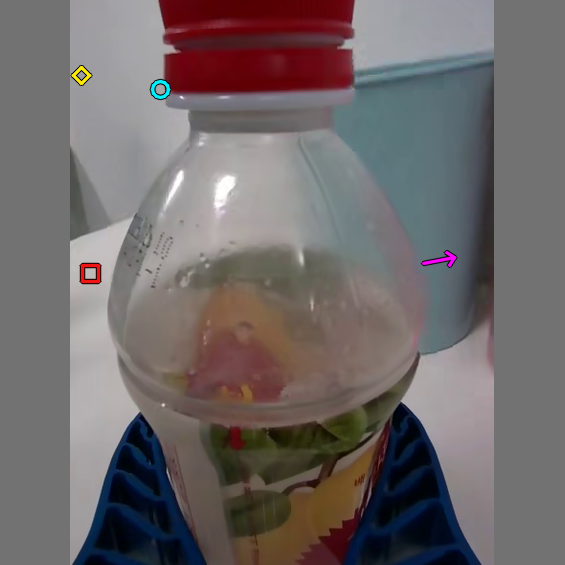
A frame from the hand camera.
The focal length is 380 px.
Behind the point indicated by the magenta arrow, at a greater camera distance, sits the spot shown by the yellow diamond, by 69.1 cm.
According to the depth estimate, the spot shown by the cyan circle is 73.2 cm from the camera.
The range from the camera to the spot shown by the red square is 61.2 cm.
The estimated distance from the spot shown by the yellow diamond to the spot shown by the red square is 69.8 cm.
